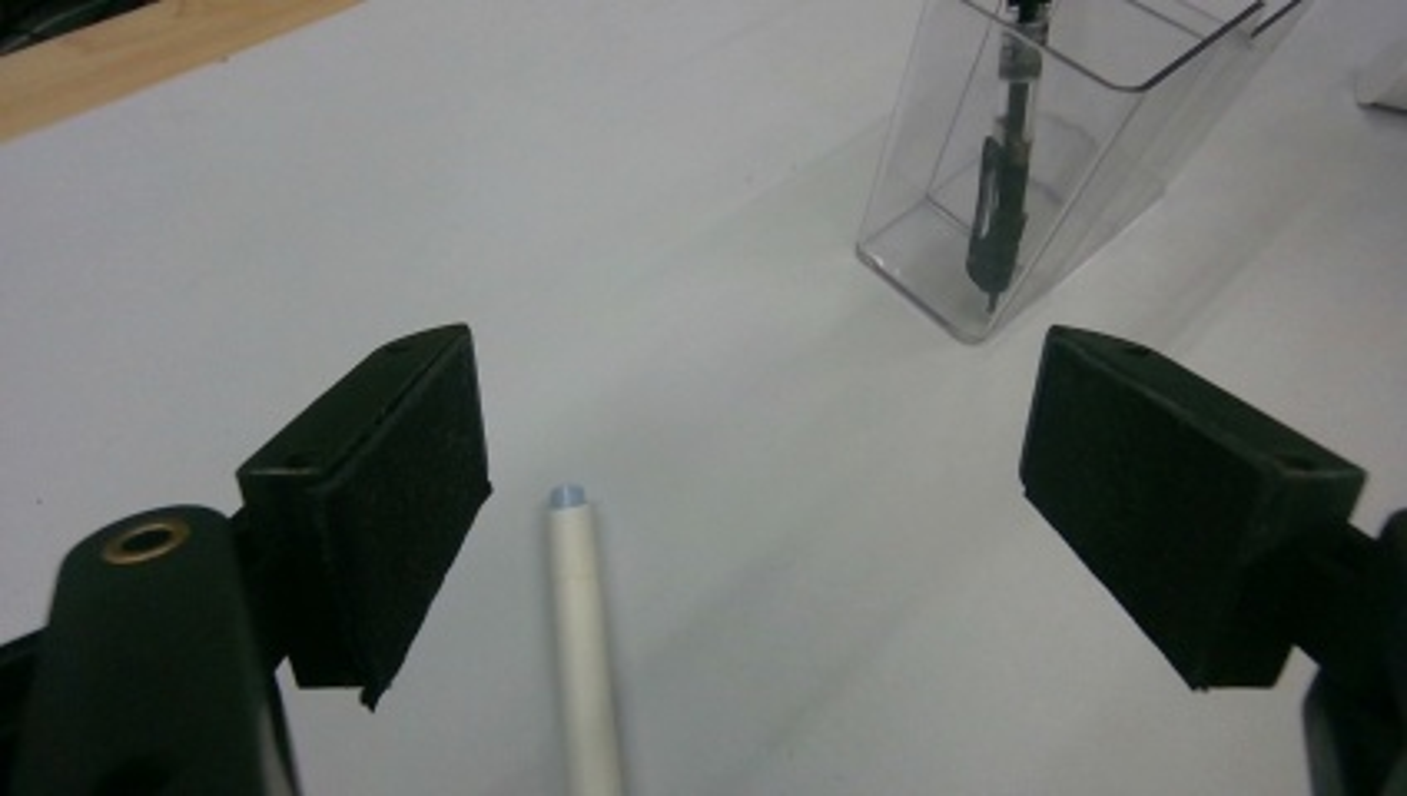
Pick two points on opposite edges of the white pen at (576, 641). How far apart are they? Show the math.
Real size ≈ 1.4 cm
Edges: (556, 643), (609, 638)
Size in the image = √((609 - 556)² + (643 - 638)²) = 53 px
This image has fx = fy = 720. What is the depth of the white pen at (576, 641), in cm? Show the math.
Distance = focal length × real size / size in the image = 720 × 1.4 / 53 = 19.0 cm
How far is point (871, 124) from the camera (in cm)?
30.7
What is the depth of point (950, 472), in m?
0.225
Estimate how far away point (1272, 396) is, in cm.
23.9
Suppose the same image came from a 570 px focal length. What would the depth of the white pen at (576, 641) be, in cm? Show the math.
Distance = focal length × real size / size in the image = 570 × 1.4 / 53 = 15.1 cm
